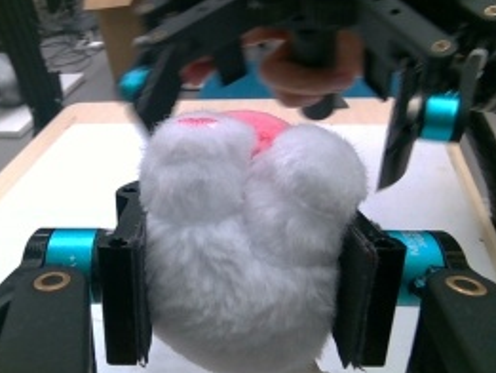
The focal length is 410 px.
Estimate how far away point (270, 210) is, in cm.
7.9
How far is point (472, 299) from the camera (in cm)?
6.4
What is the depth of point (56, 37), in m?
3.330
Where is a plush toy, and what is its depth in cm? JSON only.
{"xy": [251, 254], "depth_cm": 7.9}
